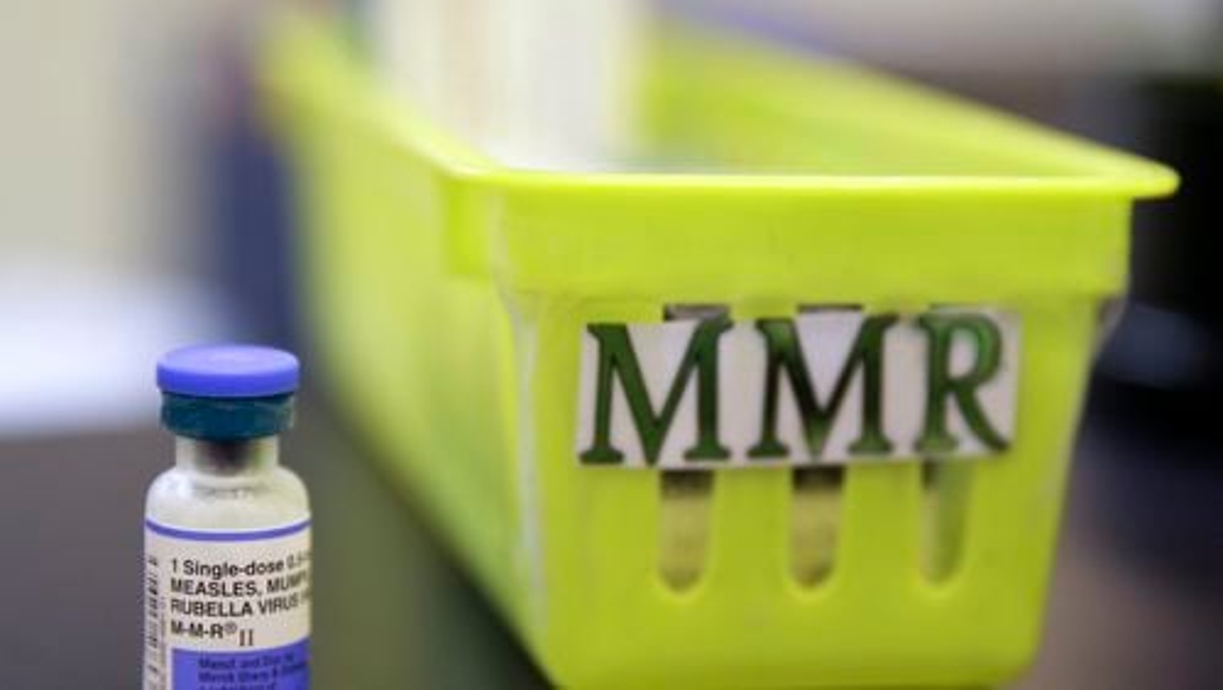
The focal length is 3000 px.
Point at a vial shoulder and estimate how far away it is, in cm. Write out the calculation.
Location: (226, 500)
Edges: (145, 502), (306, 500)
Span in pixels = sqrt((306 - 145)^2 + (502 - 500)^2) = 161 px
Real span: about 1.7 cm
Distance = focal length * real span / span in pixels = 3000 * 1.7 / 161 = 31.7 cm
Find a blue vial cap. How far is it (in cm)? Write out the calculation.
Location: (228, 390)
Edges: (162, 392), (294, 390)
Span in pixels = sqrt((294 - 162)^2 + (392 - 390)^2) = 132 px
Real span: about 1.4 cm
Distance = focal length * real span / span in pixels = 3000 * 1.4 / 132 = 31.8 cm
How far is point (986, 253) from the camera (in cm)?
32.7
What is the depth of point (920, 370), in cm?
33.1
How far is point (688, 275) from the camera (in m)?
0.321
